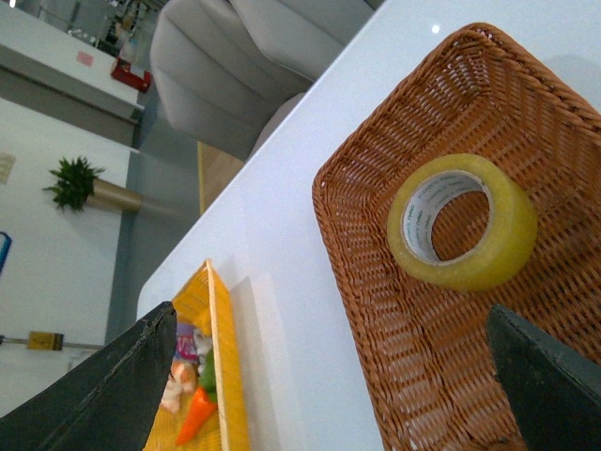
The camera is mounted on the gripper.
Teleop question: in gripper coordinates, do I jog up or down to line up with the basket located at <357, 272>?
down
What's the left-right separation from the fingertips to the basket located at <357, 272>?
right 5.0 centimetres
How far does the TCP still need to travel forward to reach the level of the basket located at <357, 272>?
23.9 centimetres
